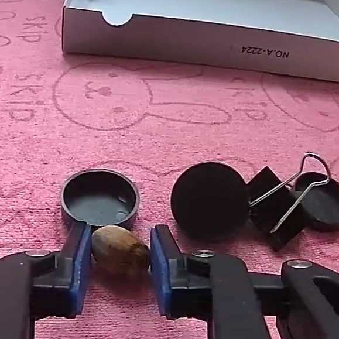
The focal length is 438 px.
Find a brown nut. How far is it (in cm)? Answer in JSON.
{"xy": [120, 258], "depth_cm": 15.5}
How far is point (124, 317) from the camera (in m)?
0.15
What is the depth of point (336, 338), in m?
0.06
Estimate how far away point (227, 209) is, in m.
0.18
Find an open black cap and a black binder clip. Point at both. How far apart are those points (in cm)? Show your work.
Open black cap: at (99, 204), depth ≈ 18.9 cm
Black binder clip: at (280, 208), depth ≈ 18.2 cm
Difference in the image plane ≈ 8.0 cm
Depth difference = 18.9 - 18.2 = 0.7 cm
Total distance = sqrt(difference in the image plane^2 + depth difference^2) = sqrt(8.0^2 + 0.7^2) = 8.0 cm
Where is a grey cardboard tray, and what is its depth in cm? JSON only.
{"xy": [330, 65], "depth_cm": 31.1}
